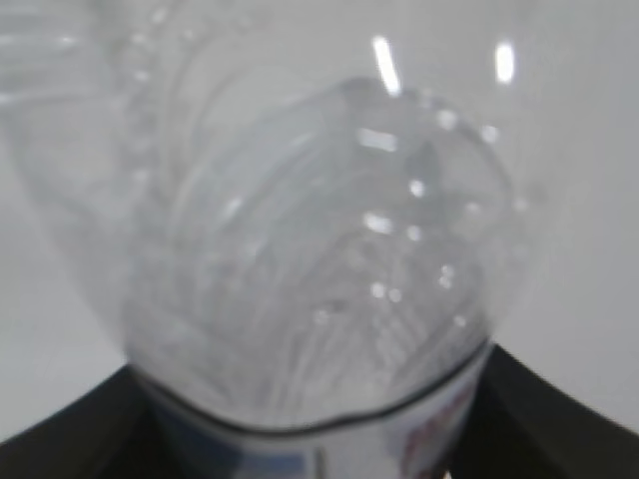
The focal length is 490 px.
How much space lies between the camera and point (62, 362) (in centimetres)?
37.8

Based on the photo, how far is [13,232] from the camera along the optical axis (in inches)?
12.79

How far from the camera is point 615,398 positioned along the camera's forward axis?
270 mm

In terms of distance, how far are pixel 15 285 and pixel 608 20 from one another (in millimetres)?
416

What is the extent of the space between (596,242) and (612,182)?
0.04 meters

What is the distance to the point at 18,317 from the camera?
33.9 cm

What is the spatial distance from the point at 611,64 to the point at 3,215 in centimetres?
38.8

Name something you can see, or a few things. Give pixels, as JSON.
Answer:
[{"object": "bottle", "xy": [319, 250]}]

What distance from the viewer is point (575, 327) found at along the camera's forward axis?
28.5 centimetres

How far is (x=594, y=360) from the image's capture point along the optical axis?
278 millimetres

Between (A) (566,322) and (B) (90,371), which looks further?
(B) (90,371)

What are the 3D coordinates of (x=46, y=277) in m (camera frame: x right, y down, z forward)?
(-0.198, 0.041, 0.356)

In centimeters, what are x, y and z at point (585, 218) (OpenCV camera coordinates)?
(15.5, -0.2, 29.0)

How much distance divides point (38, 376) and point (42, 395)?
0.057 feet

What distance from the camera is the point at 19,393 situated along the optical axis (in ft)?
1.14

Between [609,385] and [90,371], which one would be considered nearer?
[609,385]

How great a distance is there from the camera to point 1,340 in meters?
0.33
